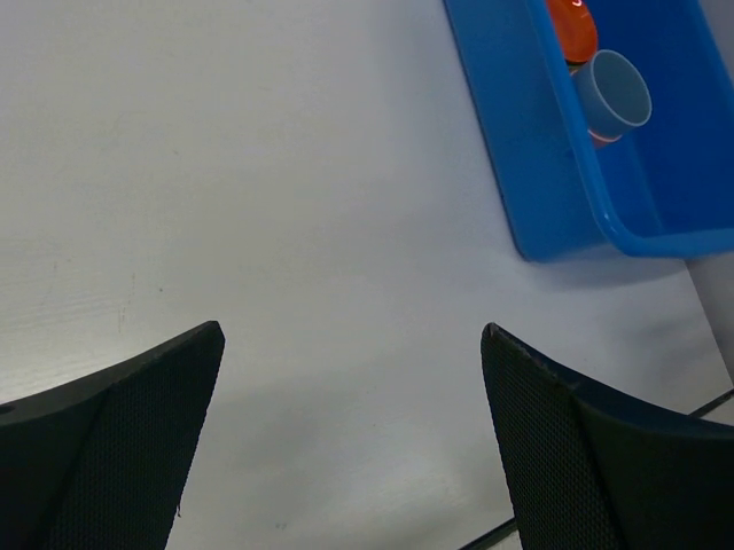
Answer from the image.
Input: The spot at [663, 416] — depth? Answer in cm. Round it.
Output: 8
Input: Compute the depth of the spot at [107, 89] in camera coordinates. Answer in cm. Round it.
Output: 39
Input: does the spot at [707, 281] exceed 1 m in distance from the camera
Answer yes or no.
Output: No.
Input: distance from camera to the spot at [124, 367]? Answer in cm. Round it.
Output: 10
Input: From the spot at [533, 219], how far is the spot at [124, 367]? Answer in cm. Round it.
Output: 49
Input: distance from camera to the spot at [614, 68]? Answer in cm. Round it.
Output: 47
